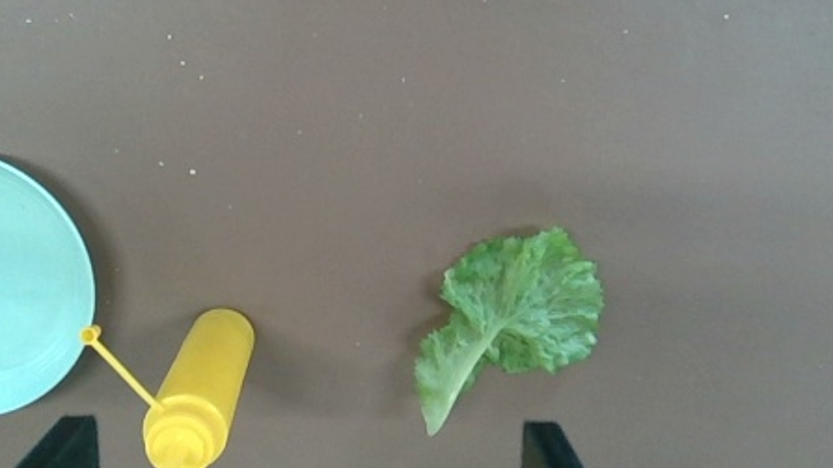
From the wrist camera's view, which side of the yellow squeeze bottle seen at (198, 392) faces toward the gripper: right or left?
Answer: Right.
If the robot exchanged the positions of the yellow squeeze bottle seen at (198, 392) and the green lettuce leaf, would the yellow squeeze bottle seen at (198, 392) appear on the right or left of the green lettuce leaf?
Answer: Right.
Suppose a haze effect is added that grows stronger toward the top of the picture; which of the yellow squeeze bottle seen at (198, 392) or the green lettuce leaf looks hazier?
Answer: The green lettuce leaf.
